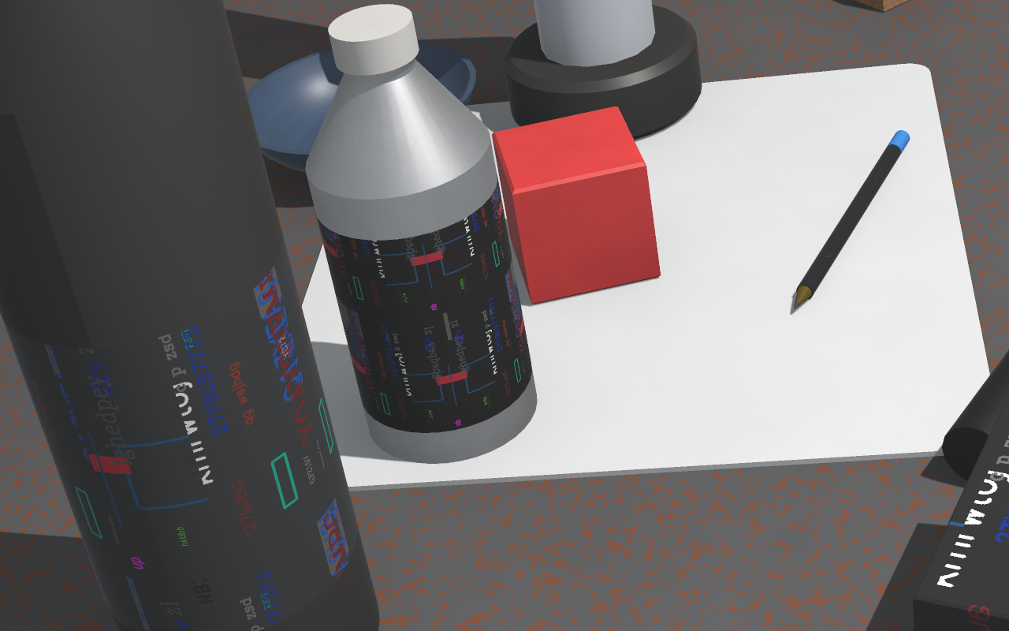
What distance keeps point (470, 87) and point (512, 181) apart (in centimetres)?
15.4

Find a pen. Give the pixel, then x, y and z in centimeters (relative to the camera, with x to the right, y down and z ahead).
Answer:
(850, 218), at (15.0, -4.2, 80.8)

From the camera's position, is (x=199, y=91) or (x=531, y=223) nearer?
(x=199, y=91)

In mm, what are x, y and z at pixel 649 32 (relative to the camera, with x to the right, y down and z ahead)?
(71, -138, 914)

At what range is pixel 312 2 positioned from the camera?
1.125 m

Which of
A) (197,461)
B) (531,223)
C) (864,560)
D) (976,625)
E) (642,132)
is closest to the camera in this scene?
(976,625)

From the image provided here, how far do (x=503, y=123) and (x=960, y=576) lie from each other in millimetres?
483

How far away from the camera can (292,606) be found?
0.600 meters

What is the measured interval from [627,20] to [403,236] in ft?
0.915

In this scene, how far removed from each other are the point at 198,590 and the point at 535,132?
11.86 inches

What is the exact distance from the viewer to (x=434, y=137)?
0.658 metres

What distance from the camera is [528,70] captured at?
0.915 m

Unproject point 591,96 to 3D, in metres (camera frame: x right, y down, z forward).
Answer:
(0.042, -0.105, 0.894)

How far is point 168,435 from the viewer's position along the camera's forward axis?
553 mm

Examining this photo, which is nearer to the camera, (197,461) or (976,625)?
(976,625)

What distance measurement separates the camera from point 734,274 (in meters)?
0.798

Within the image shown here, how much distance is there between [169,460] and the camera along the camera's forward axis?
55.7 centimetres

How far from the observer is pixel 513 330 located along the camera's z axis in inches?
27.92
